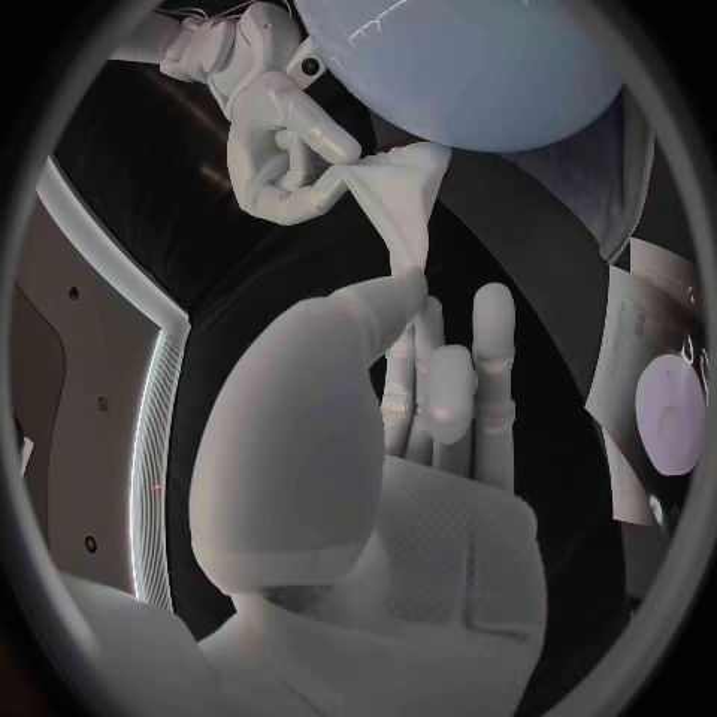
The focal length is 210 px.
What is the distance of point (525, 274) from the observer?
0.220 m

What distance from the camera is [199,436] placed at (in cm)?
76.2

